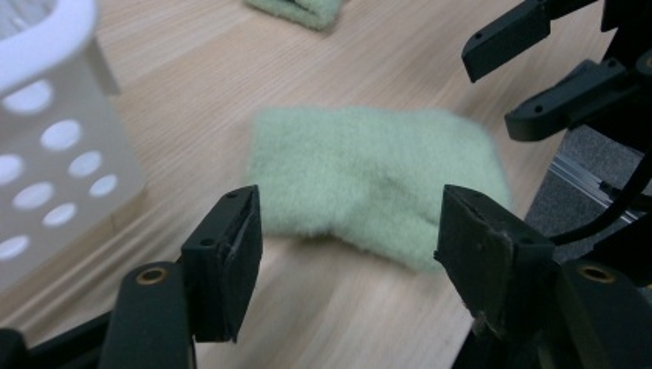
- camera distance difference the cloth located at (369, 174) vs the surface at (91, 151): 1.1 in.
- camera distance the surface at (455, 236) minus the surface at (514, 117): -2.1 in.
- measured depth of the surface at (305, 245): 5.6 in.
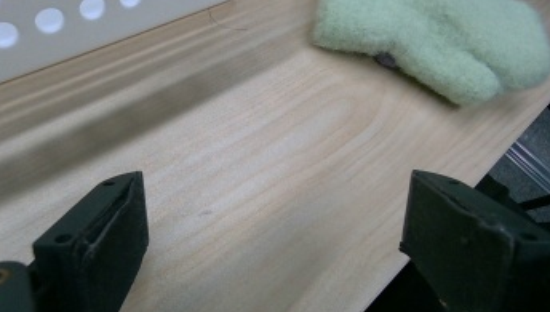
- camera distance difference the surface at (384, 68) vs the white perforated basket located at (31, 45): 2.7 in.
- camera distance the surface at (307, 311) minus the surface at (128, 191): 1.3 in.
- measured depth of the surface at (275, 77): 6.1 in.
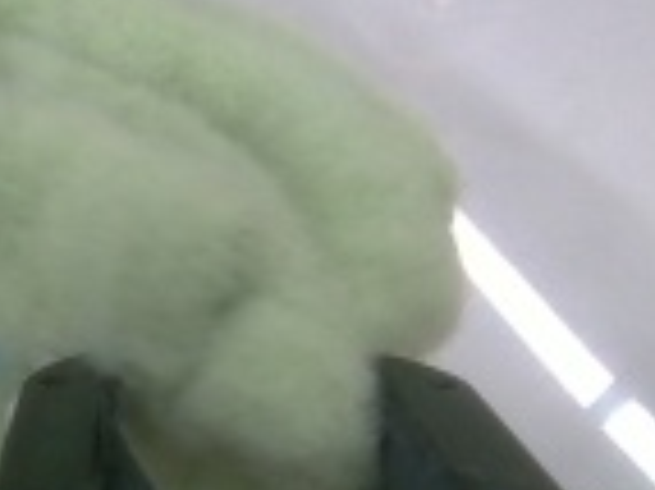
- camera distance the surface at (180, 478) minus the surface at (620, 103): -3.2 in.
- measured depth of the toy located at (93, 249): 3.7 in.
